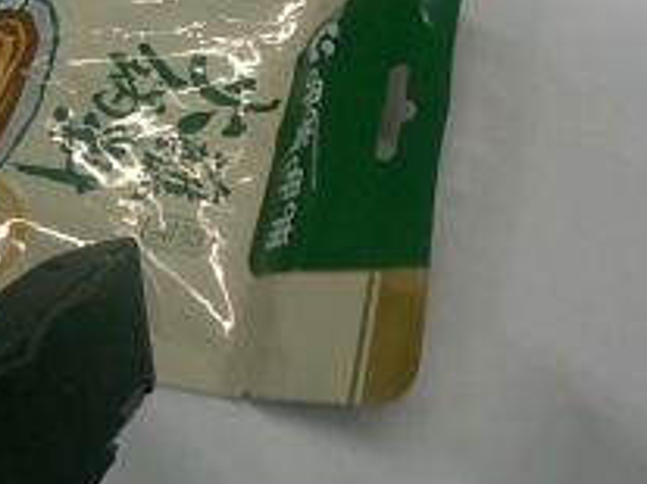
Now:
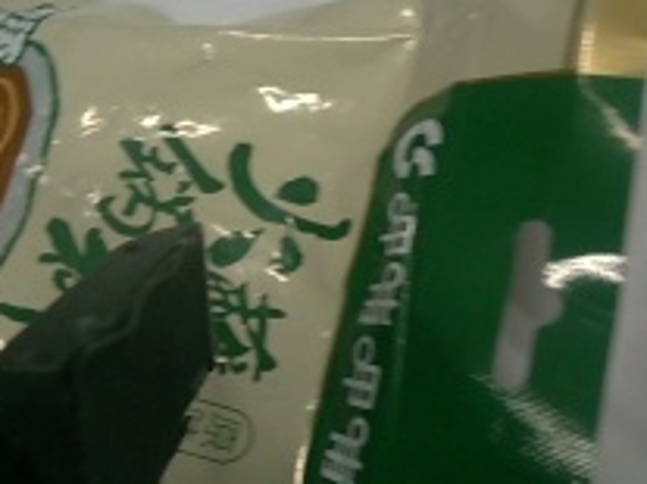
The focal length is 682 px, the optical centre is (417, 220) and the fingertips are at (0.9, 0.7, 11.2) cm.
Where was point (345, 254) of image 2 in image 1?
[276, 119]
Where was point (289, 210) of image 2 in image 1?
[234, 97]
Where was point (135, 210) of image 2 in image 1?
[121, 100]
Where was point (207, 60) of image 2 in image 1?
[172, 1]
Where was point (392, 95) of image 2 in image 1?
[308, 19]
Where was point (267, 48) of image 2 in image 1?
out of view
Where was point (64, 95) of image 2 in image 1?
[63, 27]
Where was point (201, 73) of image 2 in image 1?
[168, 9]
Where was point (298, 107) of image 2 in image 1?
[241, 30]
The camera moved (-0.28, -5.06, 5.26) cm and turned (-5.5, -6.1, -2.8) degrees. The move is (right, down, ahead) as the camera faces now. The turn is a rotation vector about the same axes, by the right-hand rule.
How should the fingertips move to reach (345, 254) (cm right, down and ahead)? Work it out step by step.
Same point in image 1: (276, 119)
Lens distortion: small
Corrected for the turn = (276, 119) rotated by (5.5, 6.1, 2.8) degrees = (355, 48)
Disparity in y = 48 - 254 = -206 px
Pixels from centre = 48 - 220 = -172 px
Depth = (focal length * move down - pixels from centre * move ahead) / disparity = (682 * (-5.06) - (-172) * 5.26) / (-206) = (-3450.92 - (-904.72)) / (-206) = -2546.2 / (-206) = 12.4 cm
Right of the camera = (x - centre x) * depth / focal length = (345 - 417) * 12.4 / 682 = -1.3 cm
Down from the camera = (y - centre y) * depth / focal length = (254 - 220) * 12.4 / 682 = 0.6 cm
Offset = (right, down, depth) - fingertips = (-1.3, 0.6, 12.4) - (0.9, 0.7, 11.2) = (-2.2, -0.1, 1.2) cm
Between the fingers? maybe
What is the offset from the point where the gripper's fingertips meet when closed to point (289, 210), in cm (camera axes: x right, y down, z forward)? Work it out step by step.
Same point in image 1: (234, 97)
Lens distortion: small
Corrected for the turn = (234, 97) rotated by (5.5, 6.1, 2.8) degrees = (315, 24)
Disparity in y = 24 - 210 = -186 px
Pixels from centre = 24 - 220 = -196 px
Depth = (focal length * move down - pixels from centre * move ahead) / disparity = (682 * (-5.06) - (-196) * 5.26) / (-186) = (-3450.92 - (-1030.96)) / (-186) = -2419.96 / (-186) = 13.0 cm
Right of the camera = (x - centre x) * depth / focal length = (289 - 417) * 13.0 / 682 = -2.4 cm
Down from the camera = (y - centre y) * depth / focal length = (210 - 220) * 13.0 / 682 = -0.2 cm
Offset = (right, down, depth) - fingertips = (-2.4, -0.2, 13.0) - (0.9, 0.7, 11.2) = (-3.3, -0.9, 1.8) cm
Between the fingers? no
